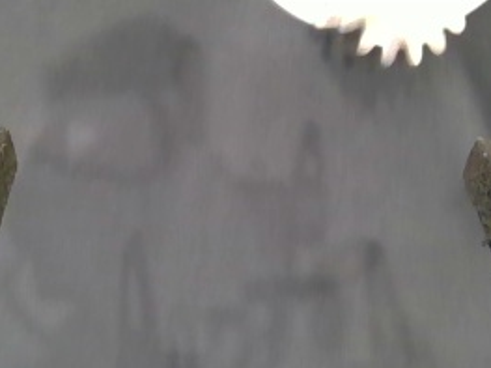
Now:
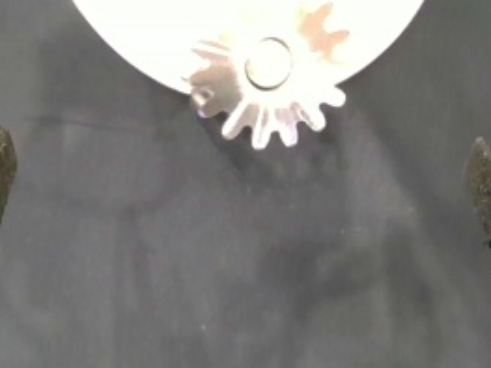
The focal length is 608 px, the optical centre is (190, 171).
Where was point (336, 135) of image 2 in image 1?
[434, 78]
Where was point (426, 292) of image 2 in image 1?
out of view
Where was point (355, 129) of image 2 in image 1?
[451, 74]
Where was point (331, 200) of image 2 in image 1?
[423, 136]
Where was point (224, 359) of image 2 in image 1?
[314, 277]
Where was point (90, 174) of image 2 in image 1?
[215, 89]
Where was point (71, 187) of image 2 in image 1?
[197, 100]
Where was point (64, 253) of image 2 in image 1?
[183, 161]
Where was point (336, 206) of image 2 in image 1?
[428, 141]
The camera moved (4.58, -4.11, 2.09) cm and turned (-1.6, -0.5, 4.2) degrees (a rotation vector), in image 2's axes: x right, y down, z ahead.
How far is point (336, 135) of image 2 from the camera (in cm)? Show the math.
Same point in image 1: (434, 78)
Lens distortion: small
Without the rotation = (434, 78) rotated by (1.6, 0.5, -4.2) degrees = (433, 42)
Shift in x = 433 - 336 = 97 px
Pixels from centre = 433 - 190 = 243 px
Depth = (focal length * move right - pixels from centre * move ahead) / shift = (608 * 4.58 - 243 * 2.09) / 97 = (2784.64 - 507.87) / 97 = 2276.77 / 97 = 23.5 cm
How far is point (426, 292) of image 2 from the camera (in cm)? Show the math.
Same point in image 1: out of view, so can't triangulate
Estimated depth ≈ 25.2 cm
